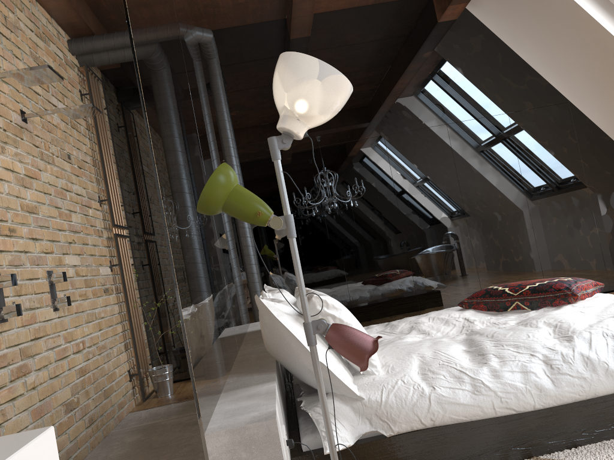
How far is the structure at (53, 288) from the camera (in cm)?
319.5
